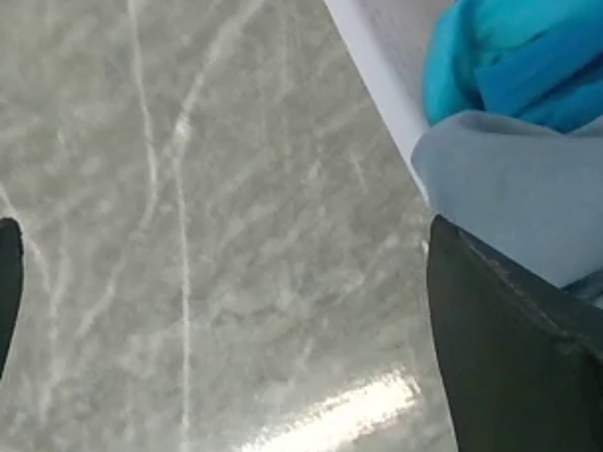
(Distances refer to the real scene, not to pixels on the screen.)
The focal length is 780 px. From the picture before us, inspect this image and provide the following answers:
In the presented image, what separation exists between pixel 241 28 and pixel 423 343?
0.239 m

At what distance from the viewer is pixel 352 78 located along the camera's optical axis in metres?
0.478

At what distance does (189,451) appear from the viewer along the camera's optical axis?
0.473 meters

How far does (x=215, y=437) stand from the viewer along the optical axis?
1.537 ft

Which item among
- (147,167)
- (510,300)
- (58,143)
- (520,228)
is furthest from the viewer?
(58,143)

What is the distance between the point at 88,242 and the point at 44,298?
0.050 meters

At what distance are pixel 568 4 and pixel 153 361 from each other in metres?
0.320

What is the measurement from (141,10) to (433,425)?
34.9cm

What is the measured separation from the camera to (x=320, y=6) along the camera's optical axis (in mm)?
498

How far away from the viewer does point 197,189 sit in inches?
19.99

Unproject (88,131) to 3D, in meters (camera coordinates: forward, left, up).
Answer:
(0.555, 0.155, 0.068)

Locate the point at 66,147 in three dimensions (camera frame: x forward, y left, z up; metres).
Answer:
(0.561, 0.173, 0.057)

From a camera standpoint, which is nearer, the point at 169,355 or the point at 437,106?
the point at 437,106

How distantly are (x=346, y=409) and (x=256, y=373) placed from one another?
0.058 meters

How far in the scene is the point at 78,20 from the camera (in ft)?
1.910

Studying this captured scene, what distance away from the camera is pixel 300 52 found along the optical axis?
1.630ft

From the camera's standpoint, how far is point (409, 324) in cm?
43.6

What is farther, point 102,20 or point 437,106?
point 102,20

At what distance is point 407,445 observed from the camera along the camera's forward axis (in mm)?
424

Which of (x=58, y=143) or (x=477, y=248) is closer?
(x=477, y=248)

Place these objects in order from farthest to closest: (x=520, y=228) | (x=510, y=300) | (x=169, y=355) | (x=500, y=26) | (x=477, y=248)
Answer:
(x=169, y=355) > (x=500, y=26) > (x=520, y=228) > (x=477, y=248) > (x=510, y=300)

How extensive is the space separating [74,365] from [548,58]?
36.1 centimetres

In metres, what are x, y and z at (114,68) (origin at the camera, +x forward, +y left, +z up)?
(0.557, 0.138, 0.116)
